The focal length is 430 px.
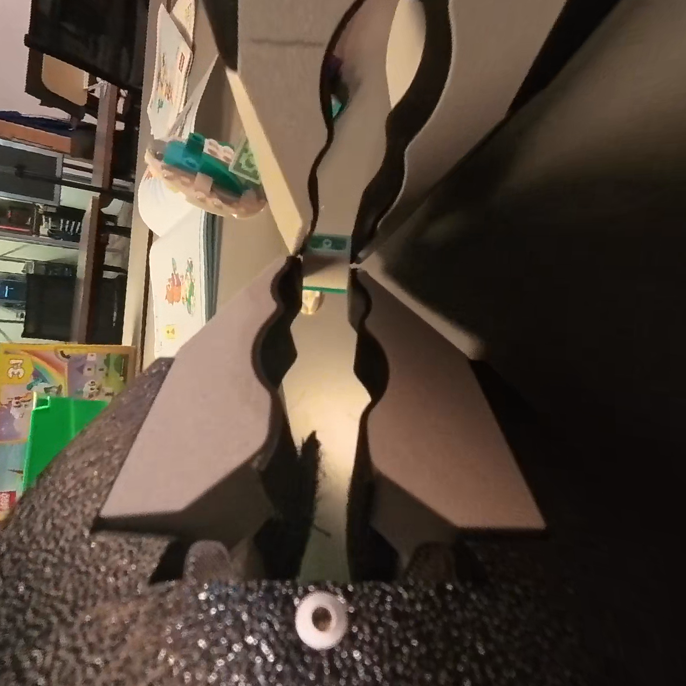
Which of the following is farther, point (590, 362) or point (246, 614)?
point (590, 362)

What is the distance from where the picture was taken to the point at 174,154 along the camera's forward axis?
0.198m

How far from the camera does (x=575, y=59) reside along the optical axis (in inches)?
3.93

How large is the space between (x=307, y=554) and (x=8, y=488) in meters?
0.451

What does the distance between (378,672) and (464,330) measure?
0.090 meters

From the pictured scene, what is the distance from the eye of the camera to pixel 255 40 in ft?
0.273

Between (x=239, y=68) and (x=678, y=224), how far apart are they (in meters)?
0.092

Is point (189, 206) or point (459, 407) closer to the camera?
point (459, 407)

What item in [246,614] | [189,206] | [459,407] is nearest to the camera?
[246,614]

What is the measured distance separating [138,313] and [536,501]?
551 millimetres

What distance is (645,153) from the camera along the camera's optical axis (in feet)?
0.291

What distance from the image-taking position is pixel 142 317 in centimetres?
50.7

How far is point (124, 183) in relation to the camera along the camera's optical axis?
12.128 feet

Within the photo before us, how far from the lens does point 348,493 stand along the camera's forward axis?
0.538 ft

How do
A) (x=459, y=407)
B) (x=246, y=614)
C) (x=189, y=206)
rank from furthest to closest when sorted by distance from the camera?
(x=189, y=206) → (x=459, y=407) → (x=246, y=614)

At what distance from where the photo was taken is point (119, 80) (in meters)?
1.752

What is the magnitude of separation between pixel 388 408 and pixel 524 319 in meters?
0.047

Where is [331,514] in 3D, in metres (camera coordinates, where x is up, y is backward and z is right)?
(-0.064, -0.171, -0.005)

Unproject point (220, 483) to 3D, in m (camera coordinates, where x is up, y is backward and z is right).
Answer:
(-0.022, -0.069, -0.020)

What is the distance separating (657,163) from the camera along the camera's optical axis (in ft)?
0.285

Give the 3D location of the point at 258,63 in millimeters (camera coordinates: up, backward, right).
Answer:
(59, -87, -18)

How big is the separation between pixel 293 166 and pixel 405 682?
0.102 m
